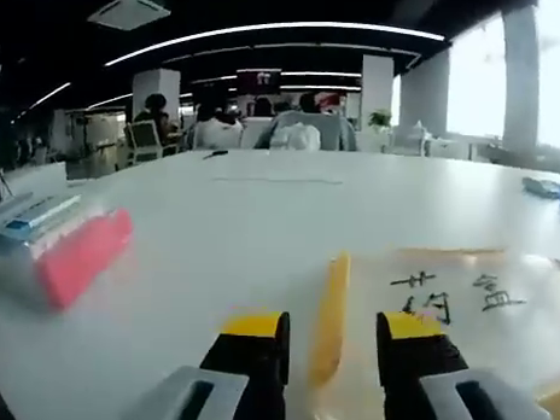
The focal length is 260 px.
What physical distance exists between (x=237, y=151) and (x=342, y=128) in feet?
2.435

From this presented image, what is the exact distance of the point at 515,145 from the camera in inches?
71.29

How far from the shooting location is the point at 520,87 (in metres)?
1.579

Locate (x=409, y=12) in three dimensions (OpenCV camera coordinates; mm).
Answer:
(1812, -3064, 2715)

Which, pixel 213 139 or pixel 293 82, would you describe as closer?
pixel 213 139

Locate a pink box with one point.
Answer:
[82,256]

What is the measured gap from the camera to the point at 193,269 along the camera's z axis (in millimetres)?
231

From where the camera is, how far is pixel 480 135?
2.513m

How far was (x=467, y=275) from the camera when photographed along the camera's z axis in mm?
184

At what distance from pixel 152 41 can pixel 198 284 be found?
16.516 feet

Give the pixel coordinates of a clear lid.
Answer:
[486,322]

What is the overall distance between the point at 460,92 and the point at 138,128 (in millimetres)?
4498

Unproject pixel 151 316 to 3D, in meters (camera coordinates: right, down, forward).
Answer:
(-0.100, 0.079, 0.166)

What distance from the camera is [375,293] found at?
0.181m

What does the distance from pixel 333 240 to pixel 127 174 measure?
2.395 feet

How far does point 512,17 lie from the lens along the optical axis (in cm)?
135.8

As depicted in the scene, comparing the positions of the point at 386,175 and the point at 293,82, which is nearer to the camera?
the point at 386,175

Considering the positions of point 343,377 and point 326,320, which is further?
point 326,320

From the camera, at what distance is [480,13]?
74.74 inches
